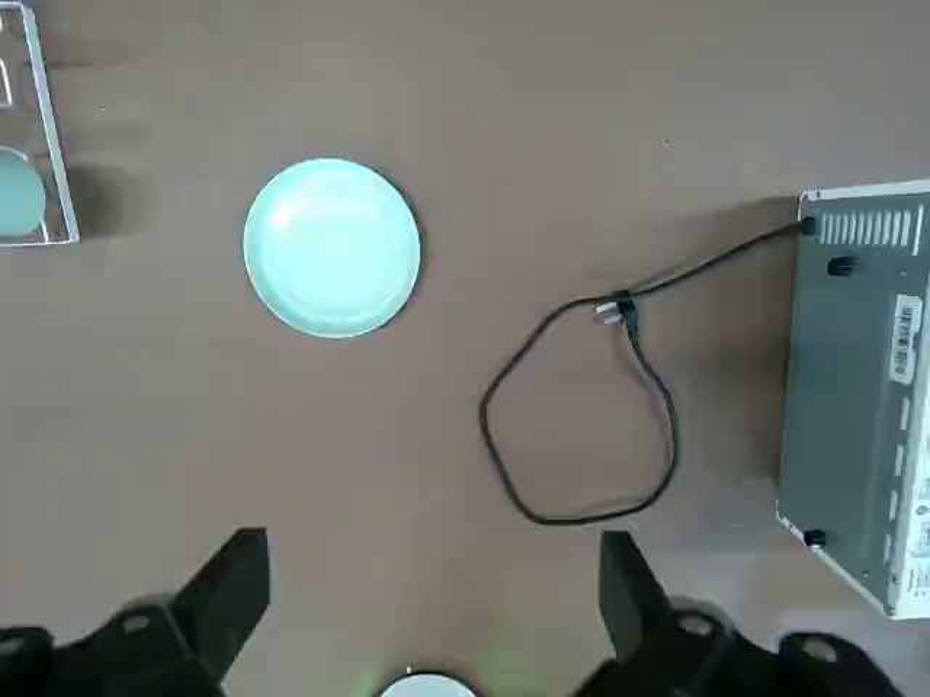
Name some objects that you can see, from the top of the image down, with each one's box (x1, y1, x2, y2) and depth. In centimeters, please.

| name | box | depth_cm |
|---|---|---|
| turquoise cup | [0, 147, 46, 238] | 50.5 |
| light turquoise plate | [244, 160, 420, 338] | 59.4 |
| gray metal box | [777, 180, 930, 619] | 51.2 |
| black power cable | [478, 218, 815, 527] | 60.7 |

